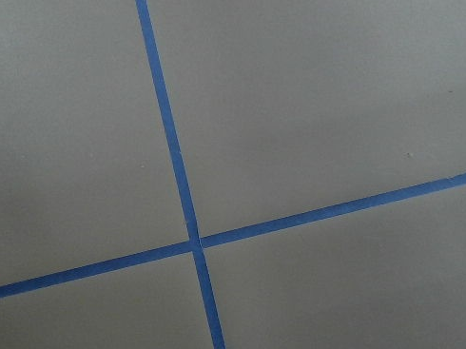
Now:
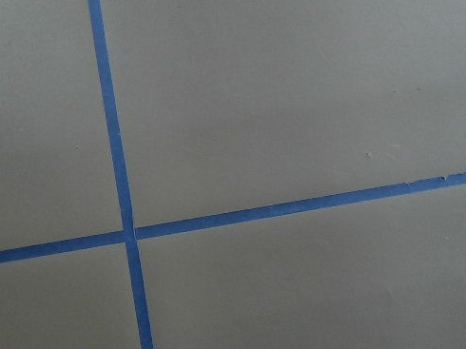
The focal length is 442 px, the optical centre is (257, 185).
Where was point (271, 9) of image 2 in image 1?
[309, 29]
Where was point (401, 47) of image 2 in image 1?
[431, 54]
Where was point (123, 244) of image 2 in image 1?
[190, 254]
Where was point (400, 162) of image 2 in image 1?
[440, 159]
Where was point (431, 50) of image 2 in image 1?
[458, 55]
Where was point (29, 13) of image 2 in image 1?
[90, 49]
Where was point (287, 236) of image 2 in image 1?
[341, 235]
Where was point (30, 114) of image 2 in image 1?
[97, 140]
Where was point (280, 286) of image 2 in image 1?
[338, 283]
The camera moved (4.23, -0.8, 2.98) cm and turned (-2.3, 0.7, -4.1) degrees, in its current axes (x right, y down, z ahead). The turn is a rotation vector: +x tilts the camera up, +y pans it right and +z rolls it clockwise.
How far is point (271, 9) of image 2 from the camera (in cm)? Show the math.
Match in image 1: (309, 29)
Lens distortion: small
Without the rotation = (309, 29) rotated by (2.3, -0.7, 4.1) degrees = (316, 13)
Disparity in x = 316 − 271 = 45 px
Pixels from centre = 316 − 257 = 59 px
Depth = (focal length × move right − pixels from centre × move ahead) / disparity = (442 × 4.23 − 59 × 2.98) / 45 = (1869.66 − 175.82) / 45 = 1693.84 / 45 = 37.6 cm
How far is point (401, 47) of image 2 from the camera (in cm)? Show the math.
Match in image 1: (431, 54)
Lens distortion: small
Without the rotation = (431, 54) rotated by (2.3, -0.7, 4.1) degrees = (436, 48)
Disparity in x = 436 − 401 = 35 px
Pixels from centre = 436 − 257 = 179 px
Depth = (focal length × move right − pixels from centre × move ahead) / disparity = (442 × 4.23 − 179 × 2.98) / 35 = (1869.66 − 533.42) / 35 = 1336.24 / 35 = 38.2 cm
